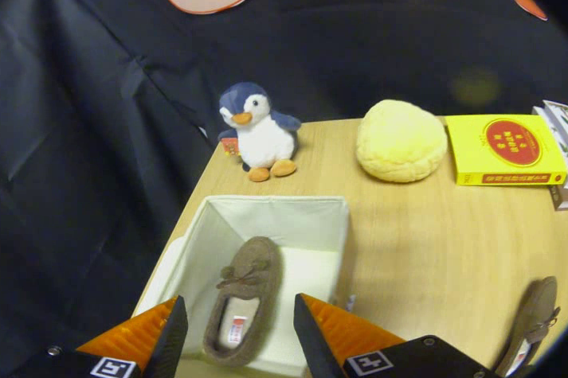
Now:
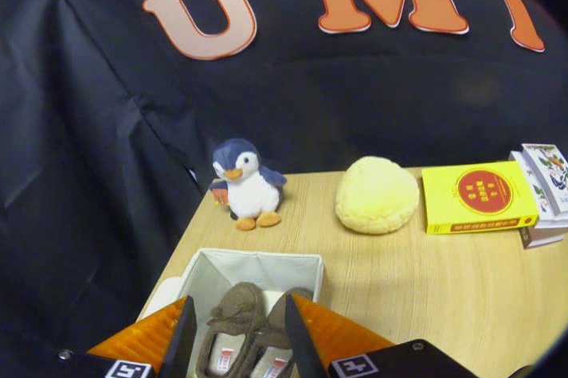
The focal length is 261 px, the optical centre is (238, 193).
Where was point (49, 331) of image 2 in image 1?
[61, 306]
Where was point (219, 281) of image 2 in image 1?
[229, 235]
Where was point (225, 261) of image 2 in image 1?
[235, 210]
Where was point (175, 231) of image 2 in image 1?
[186, 188]
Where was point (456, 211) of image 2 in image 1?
[486, 160]
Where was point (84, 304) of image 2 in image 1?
[96, 274]
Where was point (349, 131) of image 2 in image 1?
[364, 79]
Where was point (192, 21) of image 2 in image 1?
out of view
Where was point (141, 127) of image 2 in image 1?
[145, 86]
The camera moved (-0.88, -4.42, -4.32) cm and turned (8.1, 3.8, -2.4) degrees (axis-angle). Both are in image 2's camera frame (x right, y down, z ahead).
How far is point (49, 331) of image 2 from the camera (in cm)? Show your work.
In image 1: (61, 306)
Lens distortion: too large to triangulate
Depth by eye ≈ 53.9 cm
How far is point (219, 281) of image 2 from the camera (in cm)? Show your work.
In image 1: (229, 235)
Lens distortion: too large to triangulate
Depth by eye ≈ 41.2 cm
